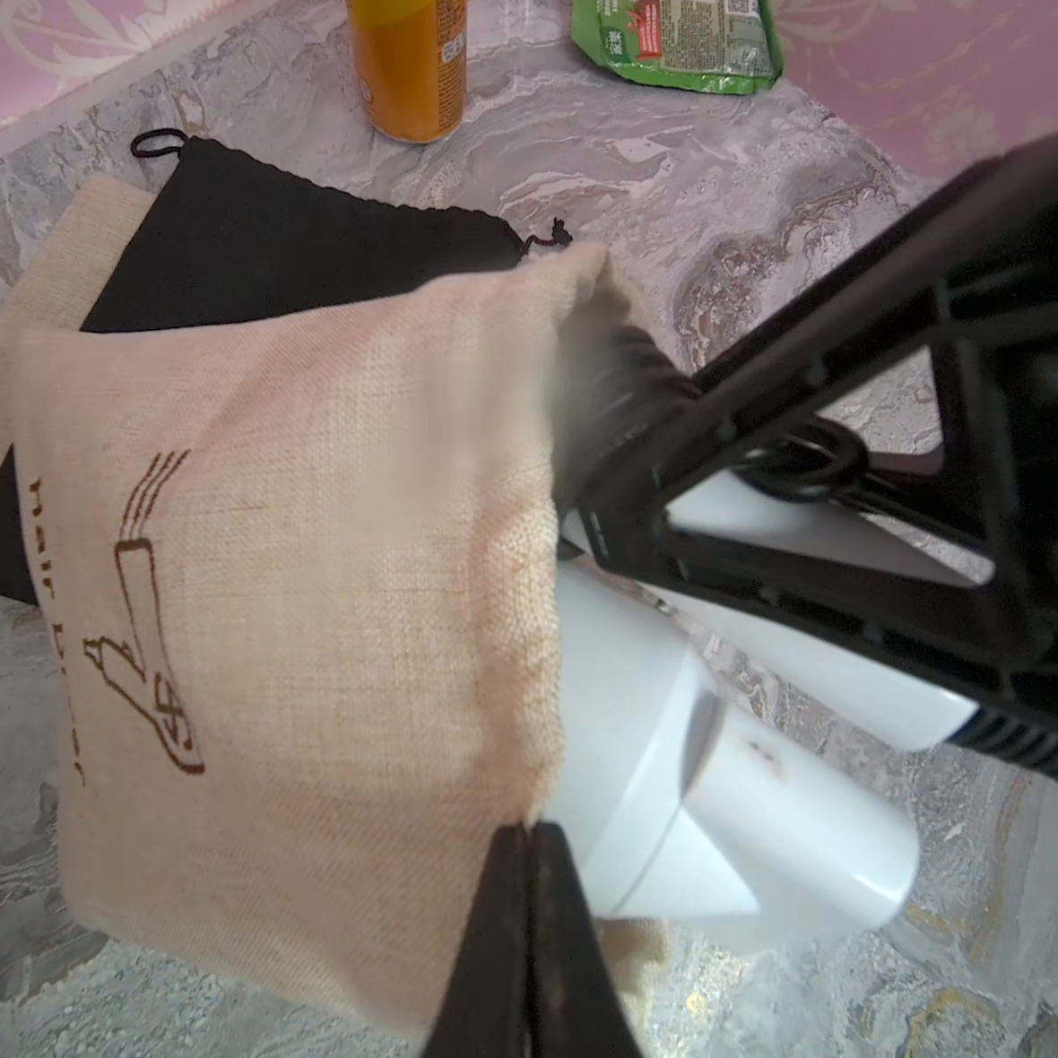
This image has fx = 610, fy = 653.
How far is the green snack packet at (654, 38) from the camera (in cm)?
43.1
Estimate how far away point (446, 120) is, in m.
0.368
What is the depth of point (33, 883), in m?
0.240
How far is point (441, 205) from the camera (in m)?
0.369
